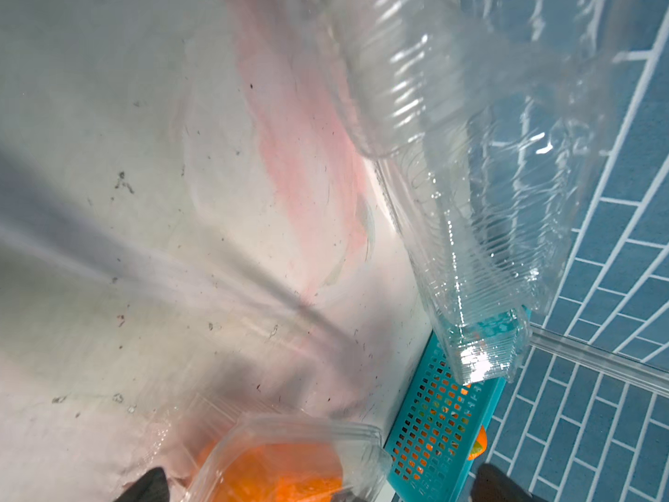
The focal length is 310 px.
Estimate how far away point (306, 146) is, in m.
0.171
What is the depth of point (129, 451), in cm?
14.5
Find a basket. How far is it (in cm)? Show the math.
Pixel: (443, 415)
Edges: (394, 422), (469, 453)
Apparent span = √((469 − 394)² + (453 − 422)²) = 81 px
Physical span ≈ 10.6 cm
Distance = focal length × physical span / apparent span = 310 × 10.6 / 81 = 40.6 cm
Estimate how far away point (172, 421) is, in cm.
15.9
